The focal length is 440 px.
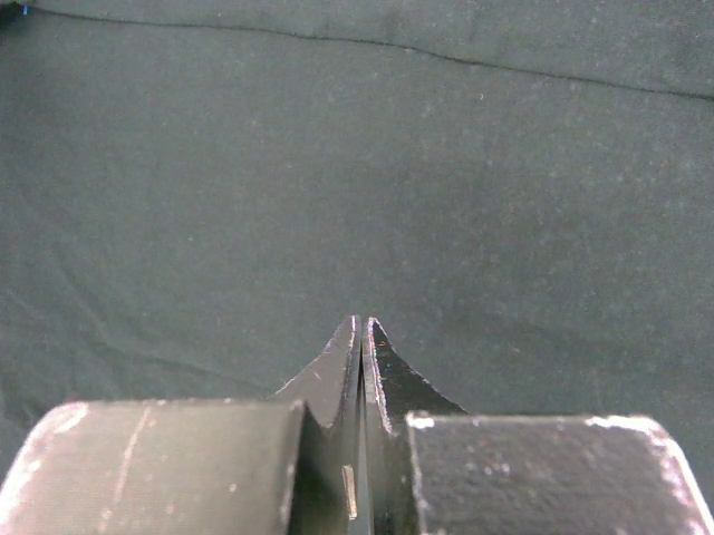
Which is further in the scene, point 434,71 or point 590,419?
point 434,71

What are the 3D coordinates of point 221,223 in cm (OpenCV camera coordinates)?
(-8.3, -2.9, 25.0)

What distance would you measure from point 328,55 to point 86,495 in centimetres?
22.1

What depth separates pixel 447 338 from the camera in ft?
0.706

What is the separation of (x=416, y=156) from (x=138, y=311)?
7.97 inches

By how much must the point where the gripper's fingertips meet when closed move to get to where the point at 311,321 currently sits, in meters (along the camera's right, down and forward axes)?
(-0.028, 0.008, 0.090)

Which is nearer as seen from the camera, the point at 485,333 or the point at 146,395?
the point at 485,333

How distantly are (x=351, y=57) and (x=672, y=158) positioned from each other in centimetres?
14.6

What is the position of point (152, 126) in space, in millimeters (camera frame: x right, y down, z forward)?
(-126, -88, 257)

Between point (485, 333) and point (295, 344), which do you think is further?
point (295, 344)

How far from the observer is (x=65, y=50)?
0.891ft

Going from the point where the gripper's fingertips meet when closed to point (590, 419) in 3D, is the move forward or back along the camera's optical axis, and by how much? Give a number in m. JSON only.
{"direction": "back", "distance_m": 0.116}

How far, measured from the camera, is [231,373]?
0.263 metres

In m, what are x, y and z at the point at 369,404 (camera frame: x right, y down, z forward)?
(0.001, 0.024, 0.081)

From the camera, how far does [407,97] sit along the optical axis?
20.4 cm

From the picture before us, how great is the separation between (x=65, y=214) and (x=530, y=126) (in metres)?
0.293

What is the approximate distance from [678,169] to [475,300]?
0.097 meters

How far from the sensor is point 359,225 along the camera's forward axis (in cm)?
22.2

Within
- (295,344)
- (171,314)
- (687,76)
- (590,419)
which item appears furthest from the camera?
(171,314)

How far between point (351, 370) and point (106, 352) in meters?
0.265

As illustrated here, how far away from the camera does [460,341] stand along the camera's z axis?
213mm

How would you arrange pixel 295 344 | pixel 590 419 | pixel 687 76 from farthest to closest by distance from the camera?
pixel 295 344, pixel 687 76, pixel 590 419

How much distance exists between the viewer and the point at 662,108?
17.1 cm

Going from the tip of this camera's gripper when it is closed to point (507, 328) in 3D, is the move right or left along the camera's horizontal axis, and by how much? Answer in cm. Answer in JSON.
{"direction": "right", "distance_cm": 6.7}

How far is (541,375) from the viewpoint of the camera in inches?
7.97

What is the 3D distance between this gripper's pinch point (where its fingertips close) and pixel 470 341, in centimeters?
8.2

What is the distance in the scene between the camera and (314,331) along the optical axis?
24.0cm
